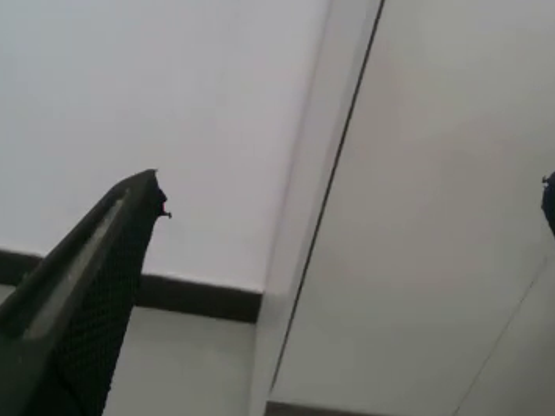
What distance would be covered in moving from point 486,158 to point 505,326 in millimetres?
236

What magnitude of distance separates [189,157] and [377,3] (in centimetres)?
46.7

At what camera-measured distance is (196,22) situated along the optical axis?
71.0 cm

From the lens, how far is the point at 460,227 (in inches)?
20.51

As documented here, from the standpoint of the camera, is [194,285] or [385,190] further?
[194,285]

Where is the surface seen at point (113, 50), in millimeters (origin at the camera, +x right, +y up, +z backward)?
(-229, 221, -731)

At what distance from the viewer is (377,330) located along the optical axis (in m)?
0.60

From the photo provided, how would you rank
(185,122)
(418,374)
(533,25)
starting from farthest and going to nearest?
(185,122)
(418,374)
(533,25)

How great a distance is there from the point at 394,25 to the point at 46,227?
68.9 centimetres

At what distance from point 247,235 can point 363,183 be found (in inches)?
16.32

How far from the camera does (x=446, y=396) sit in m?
0.67

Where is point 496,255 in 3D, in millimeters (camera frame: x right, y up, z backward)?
(239, -52, -541)

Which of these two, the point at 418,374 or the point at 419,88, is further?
the point at 418,374

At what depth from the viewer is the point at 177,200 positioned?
83.4 centimetres

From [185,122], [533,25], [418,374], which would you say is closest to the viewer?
[533,25]

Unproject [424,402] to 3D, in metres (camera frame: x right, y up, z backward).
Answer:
(0.199, -0.263, -0.675)

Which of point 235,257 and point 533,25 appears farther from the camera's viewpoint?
point 235,257

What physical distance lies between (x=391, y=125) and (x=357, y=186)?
0.07 metres

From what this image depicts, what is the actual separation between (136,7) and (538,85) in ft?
1.72

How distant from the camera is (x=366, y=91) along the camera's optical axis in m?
0.44

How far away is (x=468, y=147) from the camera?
0.47m

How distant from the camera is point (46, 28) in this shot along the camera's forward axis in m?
0.72

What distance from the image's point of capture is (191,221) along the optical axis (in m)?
0.87
